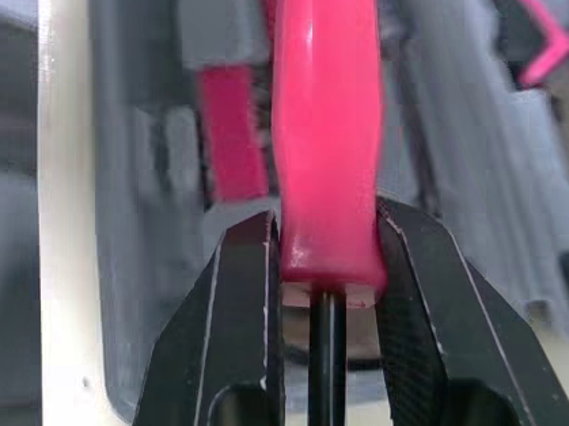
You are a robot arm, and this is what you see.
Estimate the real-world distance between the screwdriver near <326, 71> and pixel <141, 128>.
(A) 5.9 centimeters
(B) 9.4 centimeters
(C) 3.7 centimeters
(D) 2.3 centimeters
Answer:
B
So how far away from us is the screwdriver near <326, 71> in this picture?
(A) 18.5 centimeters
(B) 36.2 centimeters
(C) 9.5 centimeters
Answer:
C
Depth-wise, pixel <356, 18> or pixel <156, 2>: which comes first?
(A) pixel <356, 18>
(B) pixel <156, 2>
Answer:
A
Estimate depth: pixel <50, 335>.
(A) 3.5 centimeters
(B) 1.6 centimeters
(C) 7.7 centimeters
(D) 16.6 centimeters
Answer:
D
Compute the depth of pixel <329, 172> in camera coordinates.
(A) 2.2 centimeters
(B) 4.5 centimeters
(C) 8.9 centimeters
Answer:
C
